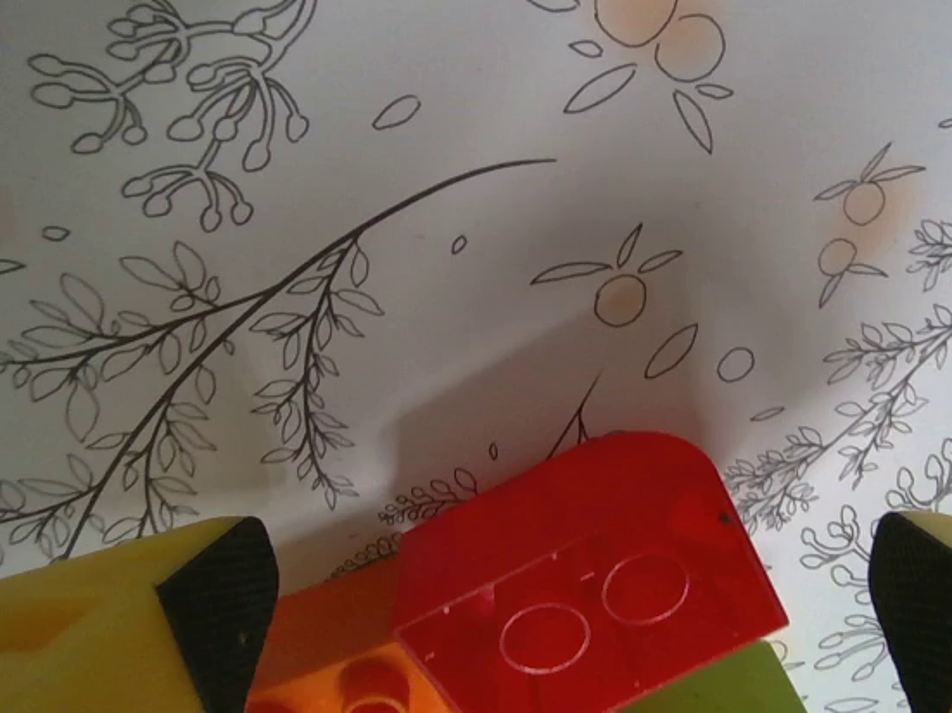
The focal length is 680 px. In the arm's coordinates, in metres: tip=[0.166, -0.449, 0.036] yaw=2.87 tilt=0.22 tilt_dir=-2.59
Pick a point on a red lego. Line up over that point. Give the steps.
Red lego: pixel (588, 563)
Spot straight below the gripper: (571, 545)
Gap right in the picture ≈ 0.002 m
Gap up in the picture ≈ 0.001 m
Picture right, in the arm's axes = (cos(yaw), sin(yaw)) = (cos(2.87), sin(2.87)) = (-0.963, 0.268)
Picture up, in the arm's axes = (-sin(yaw), cos(yaw)) = (-0.268, -0.963)
Move = gap right × picture right + gap up × picture up = 0.002 × (-0.963, 0.268) + 0.001 × (-0.268, -0.963) = (-0.002, 0.000) m
Target = tip + move = (0.166, -0.449) + (-0.002, 0.000) = (0.164, -0.449) m
Length of the move = √((-0.002)² + 0.000²) = 0.002 m
Lined up before the move (within 0.02 m)? 0.002 < 0.02, so yes
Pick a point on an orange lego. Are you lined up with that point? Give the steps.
Orange lego: pixel (332, 684)
Spot straight below the gripper: (571, 545)
Gap right in the picture ≈ -0.034 m
Gap up in the picture ≈ -0.018 m
Picture right, in the arm's axes = (cos(yaw), sin(yaw)) = (cos(2.87), sin(2.87)) = (-0.963, 0.268)
Picture up, in the arm's axes = (-sin(yaw), cos(yaw)) = (-0.268, -0.963)
Move = gap right × picture right + gap up × picture up = -0.034 × (-0.963, 0.268) + (-0.018) × (-0.268, -0.963) = (0.038, 0.008) m
Target = tip + move = (0.166, -0.449) + (0.038, 0.008) = (0.204, -0.441) m
Length of the move = √(0.038² + 0.008²) = 0.039 m
Lined up (within 0.02 m)? 0.039 ≥ 0.02, so no
